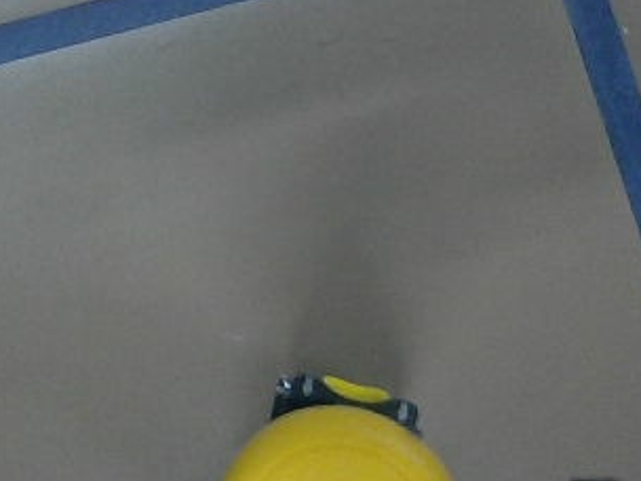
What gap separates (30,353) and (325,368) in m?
0.07

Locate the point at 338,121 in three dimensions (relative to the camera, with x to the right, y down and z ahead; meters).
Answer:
(0.004, -0.028, 0.235)

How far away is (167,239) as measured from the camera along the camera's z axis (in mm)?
233

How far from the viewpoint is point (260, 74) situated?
0.775ft

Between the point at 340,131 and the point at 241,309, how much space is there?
0.05 meters

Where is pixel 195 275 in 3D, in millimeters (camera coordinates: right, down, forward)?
(-30, 8, 232)

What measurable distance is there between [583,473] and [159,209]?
112 mm

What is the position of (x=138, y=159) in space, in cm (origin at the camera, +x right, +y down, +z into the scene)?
(-4.4, -2.0, 23.4)

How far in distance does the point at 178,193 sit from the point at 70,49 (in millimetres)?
46

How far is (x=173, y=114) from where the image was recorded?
23.5 centimetres

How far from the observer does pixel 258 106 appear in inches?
9.27

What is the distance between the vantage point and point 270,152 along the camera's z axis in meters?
0.23

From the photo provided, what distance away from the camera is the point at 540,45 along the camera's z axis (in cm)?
23.7

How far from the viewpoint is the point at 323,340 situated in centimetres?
23.1

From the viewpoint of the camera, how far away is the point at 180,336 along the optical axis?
9.10 inches

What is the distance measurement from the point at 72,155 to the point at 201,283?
4.5 centimetres

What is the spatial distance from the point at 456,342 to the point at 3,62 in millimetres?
129

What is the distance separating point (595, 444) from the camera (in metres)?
0.23
